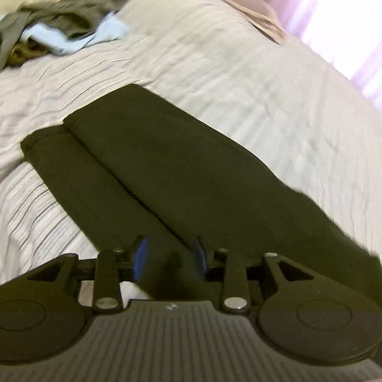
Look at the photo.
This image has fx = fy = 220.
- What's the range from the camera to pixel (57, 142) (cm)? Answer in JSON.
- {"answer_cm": 21.9}
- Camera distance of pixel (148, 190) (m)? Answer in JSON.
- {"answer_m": 0.218}
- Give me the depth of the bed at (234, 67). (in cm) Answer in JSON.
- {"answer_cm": 40.9}
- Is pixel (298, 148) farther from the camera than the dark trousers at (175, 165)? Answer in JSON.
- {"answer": true}
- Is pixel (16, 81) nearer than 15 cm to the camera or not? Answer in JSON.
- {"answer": false}
